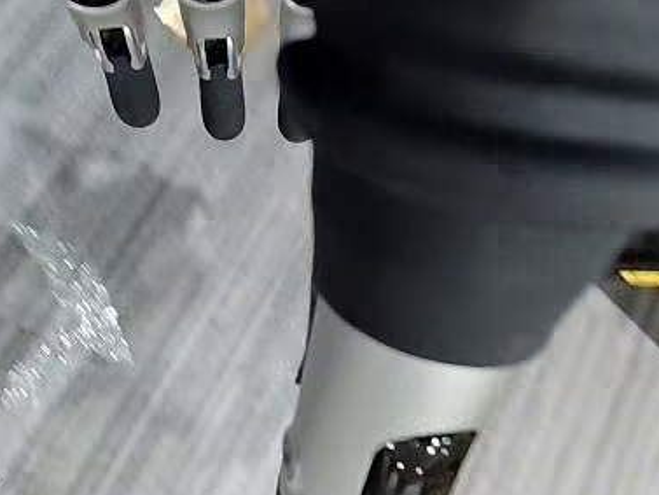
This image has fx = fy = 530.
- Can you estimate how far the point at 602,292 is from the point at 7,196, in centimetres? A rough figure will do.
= 89
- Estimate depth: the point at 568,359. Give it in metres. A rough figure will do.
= 0.86
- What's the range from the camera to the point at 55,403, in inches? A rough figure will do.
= 23
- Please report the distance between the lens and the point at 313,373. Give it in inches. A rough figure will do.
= 4
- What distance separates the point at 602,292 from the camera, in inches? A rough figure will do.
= 36
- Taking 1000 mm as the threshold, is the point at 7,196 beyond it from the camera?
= No.
